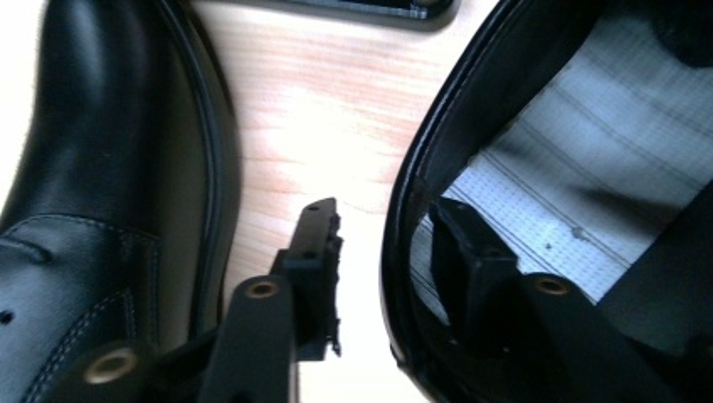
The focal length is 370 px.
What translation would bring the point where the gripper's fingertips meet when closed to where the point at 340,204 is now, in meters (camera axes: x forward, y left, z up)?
(0.058, 0.016, 0.005)

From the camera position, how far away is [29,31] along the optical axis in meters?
0.230

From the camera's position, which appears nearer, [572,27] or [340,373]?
[572,27]

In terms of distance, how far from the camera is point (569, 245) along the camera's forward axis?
130 millimetres

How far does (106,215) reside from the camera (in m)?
0.136

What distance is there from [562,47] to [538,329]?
0.077 m

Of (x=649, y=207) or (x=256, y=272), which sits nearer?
(x=649, y=207)

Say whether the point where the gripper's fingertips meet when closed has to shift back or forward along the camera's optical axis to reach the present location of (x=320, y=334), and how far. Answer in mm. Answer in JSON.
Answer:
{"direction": "back", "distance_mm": 37}

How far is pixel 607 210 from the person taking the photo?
12.5cm

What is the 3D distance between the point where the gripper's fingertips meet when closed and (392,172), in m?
0.054

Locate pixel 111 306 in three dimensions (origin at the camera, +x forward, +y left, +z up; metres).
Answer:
(0.130, 0.087, -0.038)

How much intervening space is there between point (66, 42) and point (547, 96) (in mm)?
187

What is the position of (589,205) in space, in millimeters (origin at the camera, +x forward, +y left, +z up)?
(127, -82, -2)

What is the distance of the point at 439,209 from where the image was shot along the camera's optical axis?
0.094 meters

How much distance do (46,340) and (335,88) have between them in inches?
5.71

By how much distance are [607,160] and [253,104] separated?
0.503 ft

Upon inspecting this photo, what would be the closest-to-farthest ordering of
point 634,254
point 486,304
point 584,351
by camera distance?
point 584,351, point 486,304, point 634,254

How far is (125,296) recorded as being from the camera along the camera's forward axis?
133 mm

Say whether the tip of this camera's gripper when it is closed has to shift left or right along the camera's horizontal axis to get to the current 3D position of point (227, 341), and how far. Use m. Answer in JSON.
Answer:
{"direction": "left", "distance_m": 0.029}

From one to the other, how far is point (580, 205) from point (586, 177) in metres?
0.010

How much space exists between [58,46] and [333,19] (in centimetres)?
11.8

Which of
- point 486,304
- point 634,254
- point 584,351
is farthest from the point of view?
point 634,254

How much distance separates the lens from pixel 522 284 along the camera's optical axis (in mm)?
70

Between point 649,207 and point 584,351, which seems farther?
point 649,207

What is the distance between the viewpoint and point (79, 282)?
0.128 m

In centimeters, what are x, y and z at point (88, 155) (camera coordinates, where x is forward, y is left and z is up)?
(14.1, 10.4, 1.8)

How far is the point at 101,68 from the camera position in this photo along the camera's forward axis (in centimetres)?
14.9
